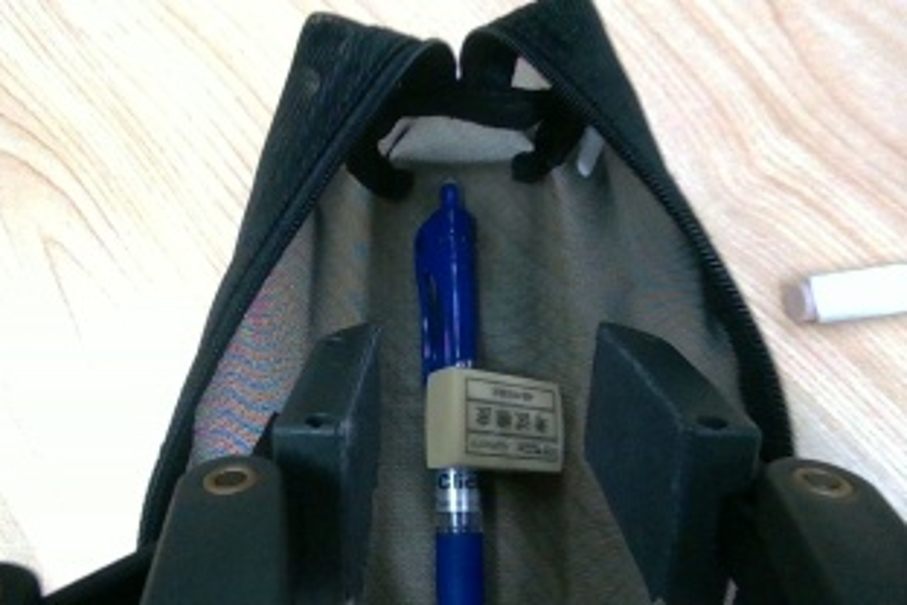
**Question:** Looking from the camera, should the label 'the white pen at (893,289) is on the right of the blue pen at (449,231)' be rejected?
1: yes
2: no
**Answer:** 2: no

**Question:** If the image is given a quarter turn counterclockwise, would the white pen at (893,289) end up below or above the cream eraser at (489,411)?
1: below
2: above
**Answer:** 2: above

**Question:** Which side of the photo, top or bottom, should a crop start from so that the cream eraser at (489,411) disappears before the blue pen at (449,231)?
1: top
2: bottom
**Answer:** 2: bottom

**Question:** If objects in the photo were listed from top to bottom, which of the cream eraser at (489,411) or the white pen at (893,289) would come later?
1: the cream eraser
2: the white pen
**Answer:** 1: the cream eraser

